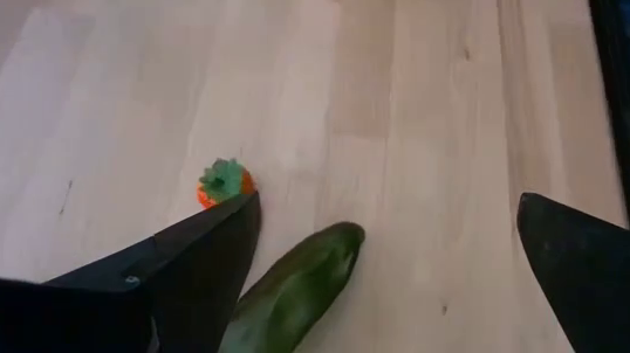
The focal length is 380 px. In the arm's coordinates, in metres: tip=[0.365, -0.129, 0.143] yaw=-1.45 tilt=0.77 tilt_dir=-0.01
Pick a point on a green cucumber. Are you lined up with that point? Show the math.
Green cucumber: pixel (295, 282)
Spot straight below the gripper: (346, 263)
Offset right in the image ~ -0.029 m
Offset up in the image ~ -0.011 m
Image right, in the arm's axes = (cos(yaw), sin(yaw)) = (cos(-1.45), sin(-1.45)) = (0.121, -0.993)
Image up, in the arm's axes = (-sin(yaw), cos(yaw)) = (0.993, 0.121)
Move = offset right * image right + offset up * image up = -0.029 * (0.121, -0.993) + (-0.011) * (0.993, 0.121) = (-0.014, 0.027) m
Target = tip + move = (0.365, -0.129) + (-0.014, 0.027) = (0.351, -0.102) m
Distance to move = sqrt((-0.014)**2 + 0.027**2) = 0.030 m
Lined up (within 0.02 m)? 0.030 >= 0.02, so no
